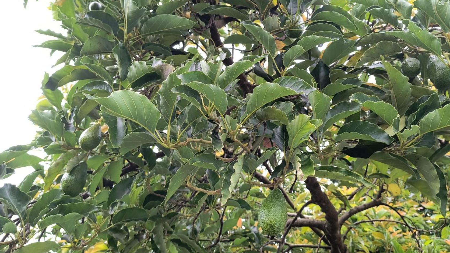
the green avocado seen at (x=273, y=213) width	0.06 m
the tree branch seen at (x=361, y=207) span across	0.02 m
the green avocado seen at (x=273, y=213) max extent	0.10 m
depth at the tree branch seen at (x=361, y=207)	1.65 m
